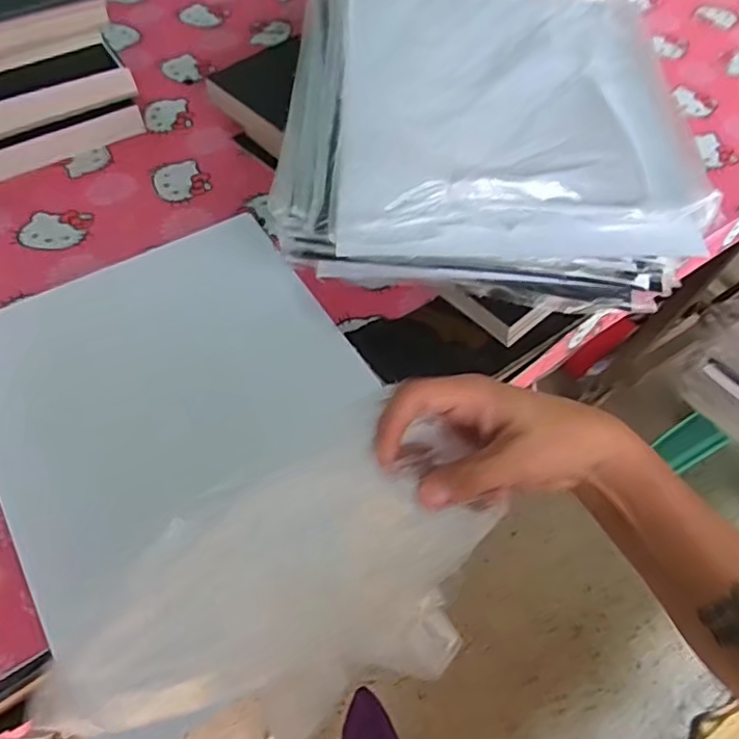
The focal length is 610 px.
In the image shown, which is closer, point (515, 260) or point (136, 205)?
point (515, 260)

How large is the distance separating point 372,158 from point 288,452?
0.346 m

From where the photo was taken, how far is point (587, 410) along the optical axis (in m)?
0.346

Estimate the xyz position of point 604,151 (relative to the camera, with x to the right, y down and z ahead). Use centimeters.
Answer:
(27.5, -25.6, 70.7)

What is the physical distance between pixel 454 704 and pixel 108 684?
1115 mm

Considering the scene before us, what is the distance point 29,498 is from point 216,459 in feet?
0.575

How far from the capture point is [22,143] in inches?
34.35

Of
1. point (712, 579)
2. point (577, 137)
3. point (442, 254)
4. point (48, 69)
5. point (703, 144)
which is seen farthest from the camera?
point (703, 144)

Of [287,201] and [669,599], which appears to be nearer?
[669,599]

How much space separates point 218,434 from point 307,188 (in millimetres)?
285

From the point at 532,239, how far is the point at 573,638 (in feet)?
3.778

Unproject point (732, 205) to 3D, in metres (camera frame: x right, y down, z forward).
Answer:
(0.543, -0.246, 0.899)

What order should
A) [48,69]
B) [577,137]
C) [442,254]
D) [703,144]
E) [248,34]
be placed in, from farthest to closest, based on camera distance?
[248,34], [703,144], [48,69], [577,137], [442,254]

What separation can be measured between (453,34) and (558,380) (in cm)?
82.9

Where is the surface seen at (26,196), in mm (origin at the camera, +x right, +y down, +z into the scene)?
(-466, -235, 841)

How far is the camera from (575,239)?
0.650 metres

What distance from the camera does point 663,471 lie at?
0.354 meters

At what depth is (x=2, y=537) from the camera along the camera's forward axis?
1.916 feet

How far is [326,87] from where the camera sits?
778mm

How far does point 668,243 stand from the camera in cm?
64.7

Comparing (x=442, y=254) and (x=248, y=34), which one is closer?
(x=442, y=254)

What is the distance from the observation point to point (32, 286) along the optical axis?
0.762 meters

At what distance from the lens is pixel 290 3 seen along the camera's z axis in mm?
1153
